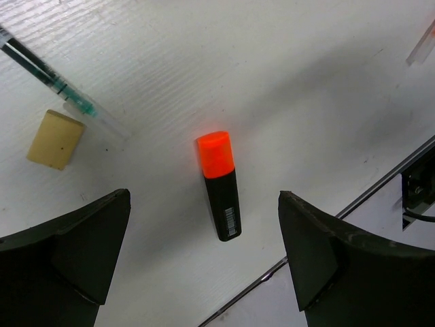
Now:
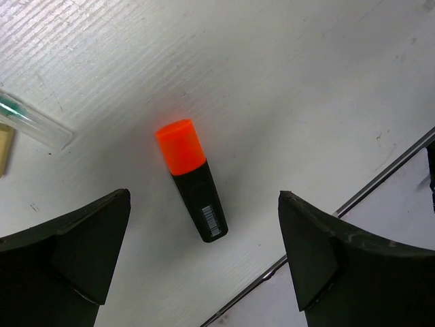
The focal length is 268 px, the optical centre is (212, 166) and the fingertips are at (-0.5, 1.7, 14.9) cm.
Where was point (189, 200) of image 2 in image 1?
[214, 201]
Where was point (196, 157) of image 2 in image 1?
[227, 164]
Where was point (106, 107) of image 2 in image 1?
[160, 113]
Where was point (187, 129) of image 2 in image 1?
[224, 140]
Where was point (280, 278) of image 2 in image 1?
[276, 280]
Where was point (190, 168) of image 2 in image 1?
[220, 174]
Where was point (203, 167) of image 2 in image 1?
[231, 174]
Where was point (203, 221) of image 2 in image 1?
[223, 221]
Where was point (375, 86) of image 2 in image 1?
[366, 119]
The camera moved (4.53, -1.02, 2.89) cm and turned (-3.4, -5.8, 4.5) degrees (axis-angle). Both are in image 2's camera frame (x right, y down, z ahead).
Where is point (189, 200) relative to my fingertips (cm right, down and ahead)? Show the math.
In image 1: (214, 201)
Lens distortion: small
Without the rotation = (214, 201) rotated by (3.4, 5.8, -4.5) degrees = (243, 184)
Parallax in x = 243 − 189 = 54 px
Pixels from centre = 243 − 212 = 31 px
Depth = (focal length × move right − pixels from centre × move ahead) / parallax = (268 × 4.53 − 31 × 2.89) / 54 = (1214.04 − 89.59) / 54 = 1124.45 / 54 = 20.8 cm
Right of the camera = (x − centre x) × depth / focal length = (189 − 212) × 20.8 / 268 = -1.8 cm
Down from the camera = (y − centre y) × depth / focal length = (200 − 166) × 20.8 / 268 = 2.6 cm
Offset = (right, down, depth) − fingertips = (-1.8, 2.6, 20.8) − (-0.5, 1.7, 14.9) = (-1.3, 0.9, 5.9) cm
Would the fingertips close on that exact spot? no
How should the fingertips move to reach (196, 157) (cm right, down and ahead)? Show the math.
In image 1: (227, 164)
Lens distortion: small
Without the rotation = (227, 164) rotated by (3.4, 5.8, -4.5) degrees = (254, 146)
Parallax in x = 254 − 196 = 58 px
Pixels from centre = 254 − 212 = 42 px
Depth = (focal length × move right − pixels from centre × move ahead) / parallax = (268 × 4.53 − 42 × 2.89) / 58 = (1214.04 − 121.38) / 58 = 1092.66 / 58 = 18.8 cm
Right of the camera = (x − centre x) × depth / focal length = (196 − 212) × 18.8 / 268 = -1.1 cm
Down from the camera = (y − centre y) × depth / focal length = (157 − 166) × 18.8 / 268 = -0.6 cm
Offset = (right, down, depth) − fingertips = (-1.1, -0.6, 18.8) − (-0.5, 1.7, 14.9) = (-0.6, -2.3, 3.9) cm
Would the fingertips close on that exact spot? no
